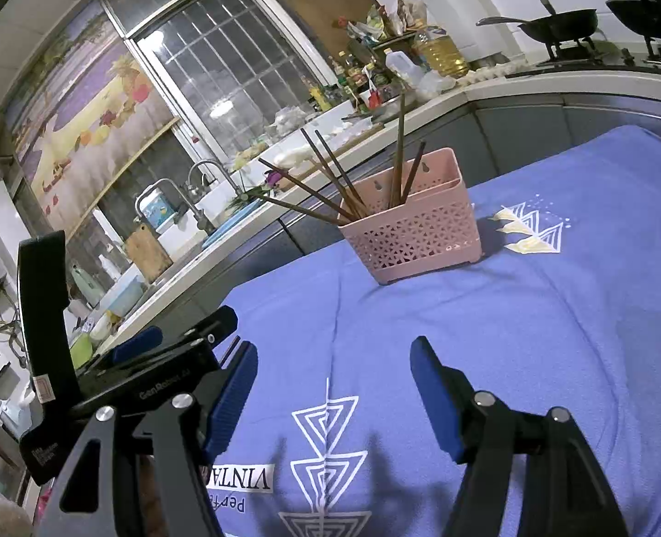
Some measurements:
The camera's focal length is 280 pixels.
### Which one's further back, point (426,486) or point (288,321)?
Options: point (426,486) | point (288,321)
point (288,321)

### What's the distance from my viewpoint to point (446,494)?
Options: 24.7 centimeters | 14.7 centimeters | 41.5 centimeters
14.7 centimeters

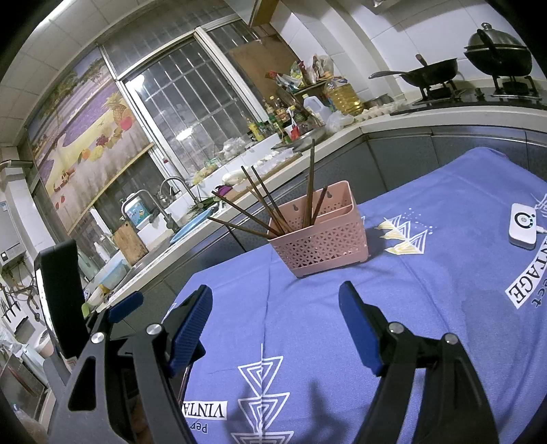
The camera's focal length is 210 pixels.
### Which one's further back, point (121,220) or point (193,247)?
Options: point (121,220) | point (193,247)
point (121,220)

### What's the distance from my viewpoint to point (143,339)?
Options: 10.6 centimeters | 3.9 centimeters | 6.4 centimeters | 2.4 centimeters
6.4 centimeters

